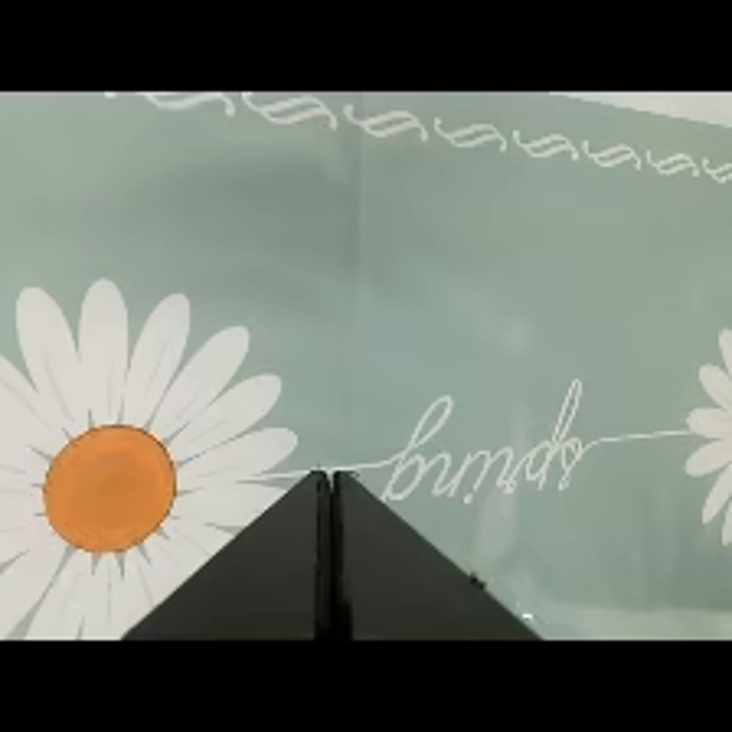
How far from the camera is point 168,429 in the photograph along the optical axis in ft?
0.756

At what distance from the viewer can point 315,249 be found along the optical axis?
0.248 meters

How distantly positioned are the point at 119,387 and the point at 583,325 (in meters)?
0.182

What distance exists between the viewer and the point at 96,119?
0.695ft

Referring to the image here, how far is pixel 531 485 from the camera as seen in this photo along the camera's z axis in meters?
0.306

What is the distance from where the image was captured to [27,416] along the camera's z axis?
211 millimetres

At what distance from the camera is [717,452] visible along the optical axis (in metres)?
0.360

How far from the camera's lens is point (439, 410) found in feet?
0.917

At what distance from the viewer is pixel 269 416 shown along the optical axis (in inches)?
9.70

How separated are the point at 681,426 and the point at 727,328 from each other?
0.050m

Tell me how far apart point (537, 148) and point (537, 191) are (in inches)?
0.61

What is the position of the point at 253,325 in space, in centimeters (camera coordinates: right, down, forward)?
(-2.7, -1.6, 24.0)

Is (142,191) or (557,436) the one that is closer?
(142,191)

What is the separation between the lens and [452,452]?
28.5 centimetres

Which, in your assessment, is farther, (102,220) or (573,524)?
(573,524)

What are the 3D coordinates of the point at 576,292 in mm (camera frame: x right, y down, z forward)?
(92, -34, 306)

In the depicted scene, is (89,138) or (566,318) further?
(566,318)

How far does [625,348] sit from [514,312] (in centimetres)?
6.2

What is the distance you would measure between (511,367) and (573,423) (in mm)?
41

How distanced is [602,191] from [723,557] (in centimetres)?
19.0

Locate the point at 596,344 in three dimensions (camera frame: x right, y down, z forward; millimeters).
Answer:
(102, -14, 314)
